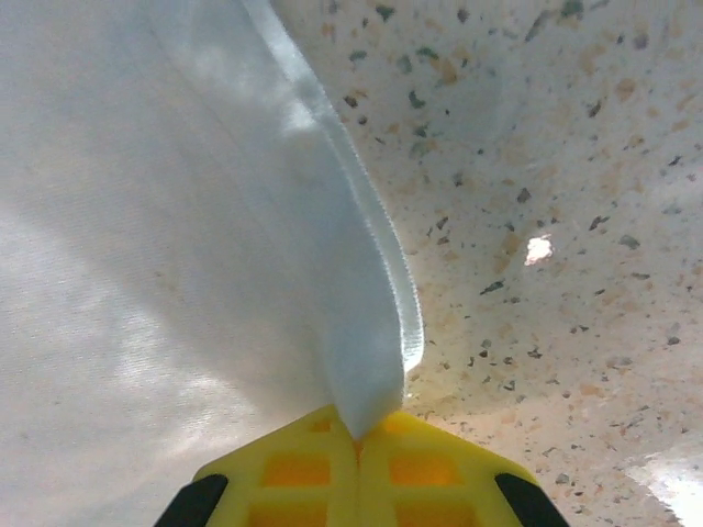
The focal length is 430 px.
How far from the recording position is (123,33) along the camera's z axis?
0.223 feet

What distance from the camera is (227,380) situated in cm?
9.7

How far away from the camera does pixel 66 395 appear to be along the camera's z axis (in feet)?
0.341

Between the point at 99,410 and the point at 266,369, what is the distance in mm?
47

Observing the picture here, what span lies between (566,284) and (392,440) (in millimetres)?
42

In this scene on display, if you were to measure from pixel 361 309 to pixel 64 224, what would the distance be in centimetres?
6.1

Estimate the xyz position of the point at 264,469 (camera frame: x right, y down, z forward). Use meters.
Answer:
(-0.014, 0.031, 0.067)

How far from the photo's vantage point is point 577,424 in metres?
0.092

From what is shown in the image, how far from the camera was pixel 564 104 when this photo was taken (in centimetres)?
6.6

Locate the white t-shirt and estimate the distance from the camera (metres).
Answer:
[165, 219], 0.081 metres

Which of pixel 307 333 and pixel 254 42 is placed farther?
pixel 307 333

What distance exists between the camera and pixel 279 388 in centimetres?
9.6

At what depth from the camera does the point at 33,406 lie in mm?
107

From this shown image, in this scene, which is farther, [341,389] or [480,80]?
[341,389]

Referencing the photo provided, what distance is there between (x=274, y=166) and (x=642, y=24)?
59mm

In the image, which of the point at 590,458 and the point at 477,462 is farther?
the point at 590,458

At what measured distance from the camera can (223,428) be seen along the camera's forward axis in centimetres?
10.3

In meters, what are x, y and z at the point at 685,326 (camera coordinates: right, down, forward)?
(0.063, 0.011, 0.080)

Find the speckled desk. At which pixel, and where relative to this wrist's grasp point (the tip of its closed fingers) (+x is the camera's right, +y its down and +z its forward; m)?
(549, 165), offset (0.031, -0.051, -0.023)
